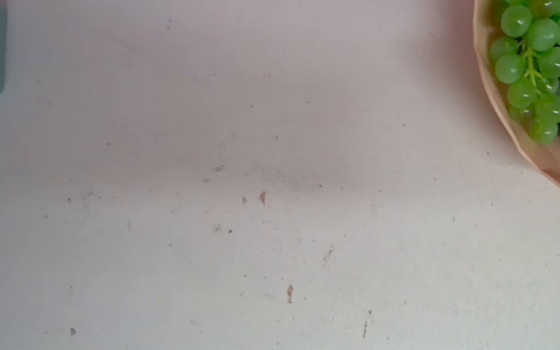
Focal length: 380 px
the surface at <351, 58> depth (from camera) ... 11.3 in
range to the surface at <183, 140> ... 11.1 in
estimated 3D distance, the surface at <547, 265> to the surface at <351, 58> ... 8.5 in
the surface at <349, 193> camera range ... 10.6 in
